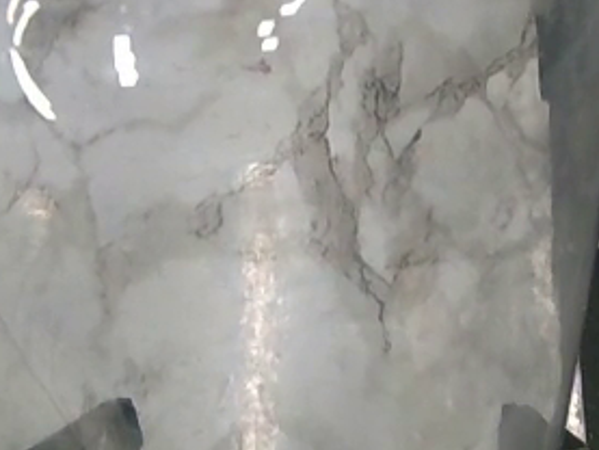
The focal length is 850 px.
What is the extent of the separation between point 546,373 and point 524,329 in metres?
0.017

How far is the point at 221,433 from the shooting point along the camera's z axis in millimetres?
265

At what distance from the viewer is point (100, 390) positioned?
27.8 cm

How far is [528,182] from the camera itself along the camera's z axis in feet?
1.003

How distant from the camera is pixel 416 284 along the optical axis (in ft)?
0.944

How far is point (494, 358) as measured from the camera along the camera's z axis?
27.6 centimetres

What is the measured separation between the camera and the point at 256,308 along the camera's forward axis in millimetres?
284

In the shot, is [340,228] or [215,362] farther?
[340,228]

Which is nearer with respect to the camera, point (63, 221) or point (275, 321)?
point (275, 321)

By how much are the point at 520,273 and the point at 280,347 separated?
0.087 m

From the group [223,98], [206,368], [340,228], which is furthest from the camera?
[223,98]

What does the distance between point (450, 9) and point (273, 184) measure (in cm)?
10.3

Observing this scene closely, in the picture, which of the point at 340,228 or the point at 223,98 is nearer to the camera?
the point at 340,228

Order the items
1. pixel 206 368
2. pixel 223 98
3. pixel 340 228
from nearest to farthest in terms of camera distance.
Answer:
pixel 206 368, pixel 340 228, pixel 223 98

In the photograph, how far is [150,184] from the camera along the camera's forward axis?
12.20 inches

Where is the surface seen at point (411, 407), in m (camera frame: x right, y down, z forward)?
(0.036, 0.059, 0.267)

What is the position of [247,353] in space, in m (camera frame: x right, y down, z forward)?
(-0.017, 0.042, 0.276)

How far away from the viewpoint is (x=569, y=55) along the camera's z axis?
33.1cm

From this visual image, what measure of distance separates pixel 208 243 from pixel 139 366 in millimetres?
49

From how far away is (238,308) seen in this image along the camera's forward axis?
28.4cm

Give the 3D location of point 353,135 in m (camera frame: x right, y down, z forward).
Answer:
(0.020, -0.032, 0.315)

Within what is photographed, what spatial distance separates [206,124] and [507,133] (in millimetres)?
111
